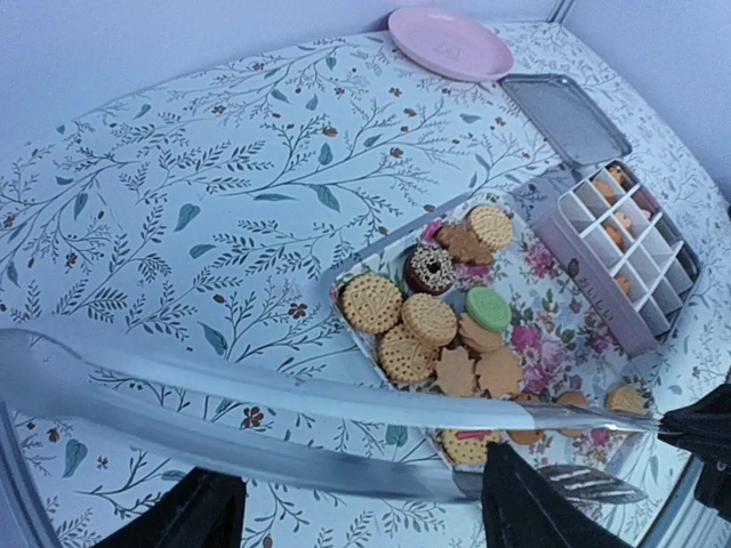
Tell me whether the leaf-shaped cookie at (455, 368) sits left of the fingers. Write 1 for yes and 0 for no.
0
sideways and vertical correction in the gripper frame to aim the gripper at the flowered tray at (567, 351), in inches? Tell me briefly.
Go 7.5 inches to the right and 4.8 inches down.
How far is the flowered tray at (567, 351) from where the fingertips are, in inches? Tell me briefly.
Approximately 11.9 inches.
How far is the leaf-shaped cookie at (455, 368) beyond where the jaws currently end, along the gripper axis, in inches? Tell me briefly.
That'd be 6.3 inches.
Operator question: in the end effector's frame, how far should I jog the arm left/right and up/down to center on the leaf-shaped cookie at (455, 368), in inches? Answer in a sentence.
The gripper should go 2.7 inches to the right and 4.0 inches down.
